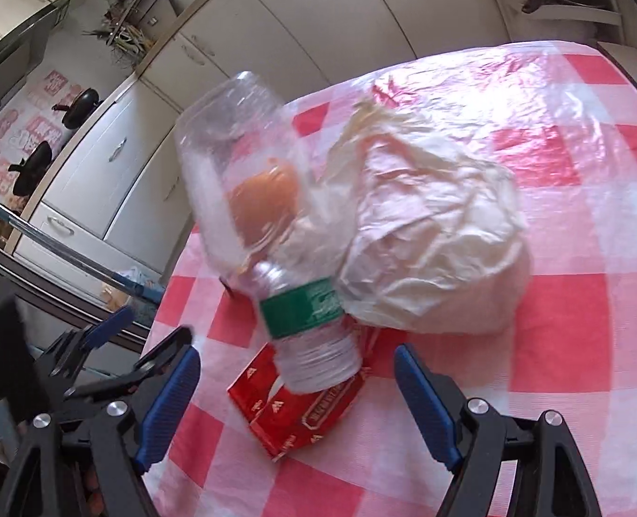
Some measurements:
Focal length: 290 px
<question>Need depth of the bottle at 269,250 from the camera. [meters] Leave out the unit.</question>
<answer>0.126</answer>
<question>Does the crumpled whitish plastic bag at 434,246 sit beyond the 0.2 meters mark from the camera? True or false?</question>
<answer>false</answer>
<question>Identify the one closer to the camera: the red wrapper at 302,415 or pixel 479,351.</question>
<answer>pixel 479,351</answer>
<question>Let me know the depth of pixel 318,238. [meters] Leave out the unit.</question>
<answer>0.123</answer>
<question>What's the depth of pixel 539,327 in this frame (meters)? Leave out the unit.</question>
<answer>0.106</answer>
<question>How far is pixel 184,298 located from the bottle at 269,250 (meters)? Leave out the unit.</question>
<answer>0.197</answer>
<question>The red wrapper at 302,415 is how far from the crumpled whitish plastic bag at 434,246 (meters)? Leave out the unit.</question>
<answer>0.113</answer>
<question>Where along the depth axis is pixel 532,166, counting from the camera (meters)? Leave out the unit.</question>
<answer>0.142</answer>
